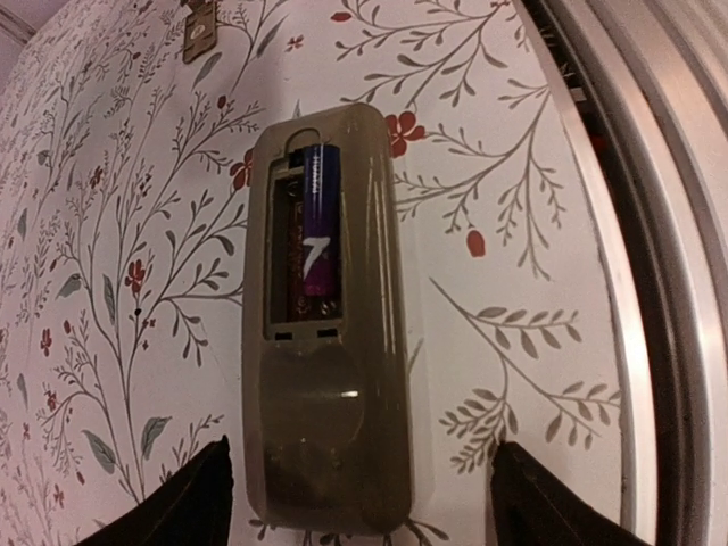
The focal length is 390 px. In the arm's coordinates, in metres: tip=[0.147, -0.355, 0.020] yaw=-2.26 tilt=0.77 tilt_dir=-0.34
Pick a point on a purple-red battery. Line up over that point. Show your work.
Purple-red battery: pixel (322, 162)
Where the gripper would land: (362, 464)
Gap right in the image ≈ -0.010 m
Gap up in the image ≈ 0.084 m
Image right, in the arm's axes = (cos(yaw), sin(yaw)) = (cos(-2.26), sin(-2.26)) = (-0.636, -0.772)
Image up, in the arm's axes = (-sin(yaw), cos(yaw)) = (0.772, -0.636)
Move = gap right × image right + gap up × image up = -0.010 × (-0.636, -0.772) + 0.084 × (0.772, -0.636) = (0.071, -0.046) m
Target = tip + move = (0.147, -0.355) + (0.071, -0.046) = (0.218, -0.401) m
Distance to move = √(0.071² + (-0.046)²) = 0.085 m
Lined up already (within 0.02 m)? 0.085 ≥ 0.02, so no
